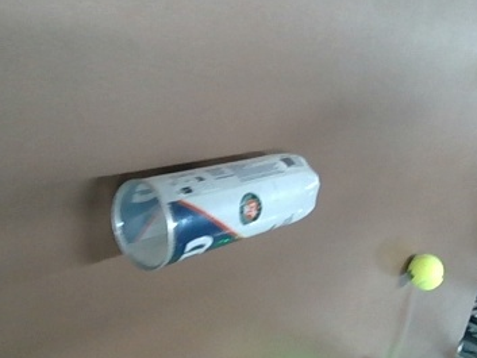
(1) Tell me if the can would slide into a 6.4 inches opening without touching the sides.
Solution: Yes
